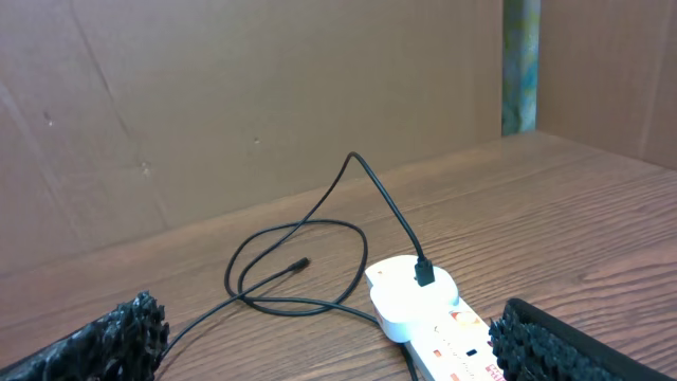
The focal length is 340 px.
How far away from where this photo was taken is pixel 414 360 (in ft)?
0.894

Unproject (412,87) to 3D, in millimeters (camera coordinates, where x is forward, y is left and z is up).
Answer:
(608, -135, 180)

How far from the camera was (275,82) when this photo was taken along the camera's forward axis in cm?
56.0

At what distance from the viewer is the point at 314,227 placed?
51.1 cm

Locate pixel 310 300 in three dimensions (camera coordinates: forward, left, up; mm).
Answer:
(364, 27, -118)

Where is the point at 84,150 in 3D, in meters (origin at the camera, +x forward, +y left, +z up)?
(0.542, 0.401, 0.061)

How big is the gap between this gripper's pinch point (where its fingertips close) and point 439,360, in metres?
0.196

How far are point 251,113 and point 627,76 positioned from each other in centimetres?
56.3

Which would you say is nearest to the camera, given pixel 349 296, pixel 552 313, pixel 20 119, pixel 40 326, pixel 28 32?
pixel 552 313

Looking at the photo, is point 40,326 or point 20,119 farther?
point 20,119

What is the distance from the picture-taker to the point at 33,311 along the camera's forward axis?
0.466 metres

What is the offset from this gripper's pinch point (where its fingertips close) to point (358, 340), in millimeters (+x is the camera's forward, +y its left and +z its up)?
(218, -21, -104)

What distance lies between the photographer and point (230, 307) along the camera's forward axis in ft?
1.278

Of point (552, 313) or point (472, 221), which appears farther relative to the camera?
point (472, 221)

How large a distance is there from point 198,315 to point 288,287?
0.105 m

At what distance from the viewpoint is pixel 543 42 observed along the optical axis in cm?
61.2

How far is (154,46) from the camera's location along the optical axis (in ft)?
1.673

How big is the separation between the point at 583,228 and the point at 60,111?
2.393 feet

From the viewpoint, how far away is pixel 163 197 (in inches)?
23.28

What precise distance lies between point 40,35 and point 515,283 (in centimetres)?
68.4

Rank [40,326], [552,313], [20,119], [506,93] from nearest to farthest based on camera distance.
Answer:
[552,313]
[40,326]
[20,119]
[506,93]

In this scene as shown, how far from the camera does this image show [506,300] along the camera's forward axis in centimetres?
31.8

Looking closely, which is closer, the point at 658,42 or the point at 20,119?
the point at 658,42

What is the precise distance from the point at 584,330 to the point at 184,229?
57.0cm

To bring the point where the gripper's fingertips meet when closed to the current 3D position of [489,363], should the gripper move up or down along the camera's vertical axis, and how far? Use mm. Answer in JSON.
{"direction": "down", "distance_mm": 88}

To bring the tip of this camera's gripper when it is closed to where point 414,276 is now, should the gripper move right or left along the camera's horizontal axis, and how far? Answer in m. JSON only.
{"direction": "right", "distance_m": 0.066}

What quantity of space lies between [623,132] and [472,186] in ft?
0.778
